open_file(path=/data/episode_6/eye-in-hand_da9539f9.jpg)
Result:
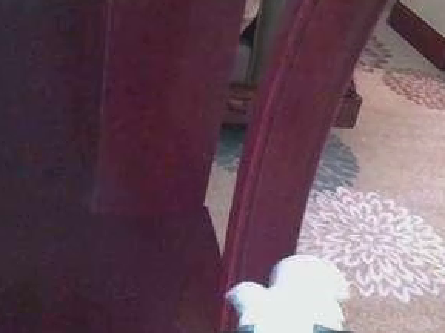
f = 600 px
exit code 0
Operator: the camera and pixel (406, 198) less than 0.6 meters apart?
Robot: nope
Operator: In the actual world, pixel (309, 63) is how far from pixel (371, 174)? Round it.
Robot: roughly 1.0 meters
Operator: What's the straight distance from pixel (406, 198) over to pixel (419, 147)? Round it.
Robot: 0.3 meters
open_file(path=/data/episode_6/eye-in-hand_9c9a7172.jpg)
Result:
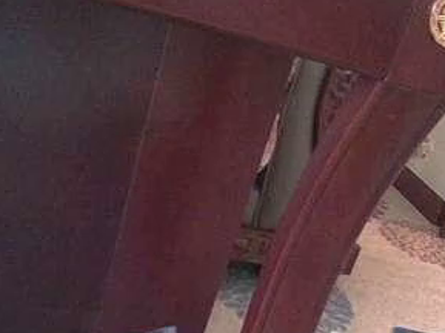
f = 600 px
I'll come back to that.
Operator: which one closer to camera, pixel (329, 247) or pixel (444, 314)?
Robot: It's pixel (329, 247).
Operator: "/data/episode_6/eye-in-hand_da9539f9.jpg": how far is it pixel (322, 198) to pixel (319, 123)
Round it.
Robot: My estimate is 0.8 meters.
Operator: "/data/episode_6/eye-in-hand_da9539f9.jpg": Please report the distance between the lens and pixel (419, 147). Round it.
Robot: Pixel (419, 147) sits about 1.5 meters away.
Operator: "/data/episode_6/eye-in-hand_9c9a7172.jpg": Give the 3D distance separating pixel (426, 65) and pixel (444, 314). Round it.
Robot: Straight line: 1.3 meters.
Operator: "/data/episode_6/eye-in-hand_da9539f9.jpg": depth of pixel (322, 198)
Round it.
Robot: About 1.3 meters.
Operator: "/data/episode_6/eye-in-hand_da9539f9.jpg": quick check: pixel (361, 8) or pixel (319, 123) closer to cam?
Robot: The closer one is pixel (361, 8).
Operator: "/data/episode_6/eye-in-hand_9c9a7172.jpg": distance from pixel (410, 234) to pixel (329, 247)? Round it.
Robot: Best guess: 1.5 meters.
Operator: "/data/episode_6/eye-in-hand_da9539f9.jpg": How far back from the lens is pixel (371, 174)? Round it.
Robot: Around 1.4 meters.
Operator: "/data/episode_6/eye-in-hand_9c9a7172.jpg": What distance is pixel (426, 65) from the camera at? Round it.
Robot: I'd estimate 0.4 meters.
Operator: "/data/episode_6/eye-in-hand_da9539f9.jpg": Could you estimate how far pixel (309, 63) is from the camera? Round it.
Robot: It's roughly 0.5 meters from the lens.
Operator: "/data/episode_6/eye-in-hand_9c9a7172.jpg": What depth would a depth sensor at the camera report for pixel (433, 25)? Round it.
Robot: 0.4 meters.
